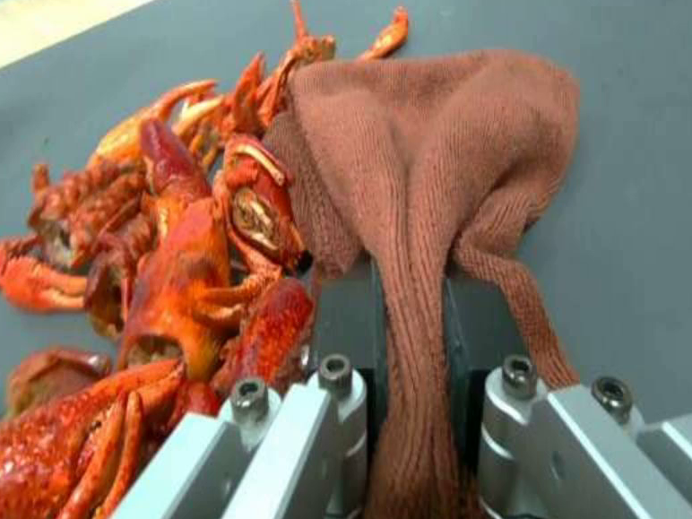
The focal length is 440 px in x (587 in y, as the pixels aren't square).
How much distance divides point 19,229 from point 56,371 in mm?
126

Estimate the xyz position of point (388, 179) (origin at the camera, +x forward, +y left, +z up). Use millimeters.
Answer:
(138, -14, 19)

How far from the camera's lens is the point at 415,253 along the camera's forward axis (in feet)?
0.405

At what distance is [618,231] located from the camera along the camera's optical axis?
0.163m

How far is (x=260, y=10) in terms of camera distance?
40.8cm

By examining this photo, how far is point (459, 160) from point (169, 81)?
0.882 feet

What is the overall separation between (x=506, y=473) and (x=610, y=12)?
0.953 ft

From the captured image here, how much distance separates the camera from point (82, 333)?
0.175 m

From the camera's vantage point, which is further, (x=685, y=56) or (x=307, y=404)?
(x=685, y=56)

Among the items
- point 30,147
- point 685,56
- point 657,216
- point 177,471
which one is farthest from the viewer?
point 30,147

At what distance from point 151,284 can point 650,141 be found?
0.214 meters

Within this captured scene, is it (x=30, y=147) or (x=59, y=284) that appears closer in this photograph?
(x=59, y=284)

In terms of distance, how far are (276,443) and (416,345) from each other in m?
0.047

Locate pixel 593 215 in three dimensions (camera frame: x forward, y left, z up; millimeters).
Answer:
(170, -100, 13)

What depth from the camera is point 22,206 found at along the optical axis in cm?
25.2

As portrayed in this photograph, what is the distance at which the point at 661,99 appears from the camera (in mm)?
212

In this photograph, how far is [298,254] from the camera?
0.168 m

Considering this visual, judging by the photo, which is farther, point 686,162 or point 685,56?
point 685,56

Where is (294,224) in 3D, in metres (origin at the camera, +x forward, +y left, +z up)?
(0.172, 0.020, 0.010)

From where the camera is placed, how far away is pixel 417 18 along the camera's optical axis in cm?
33.1

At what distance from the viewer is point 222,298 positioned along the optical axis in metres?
0.148

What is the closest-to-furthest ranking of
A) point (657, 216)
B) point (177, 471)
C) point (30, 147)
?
point (177, 471) < point (657, 216) < point (30, 147)

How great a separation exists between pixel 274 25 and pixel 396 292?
31.0cm
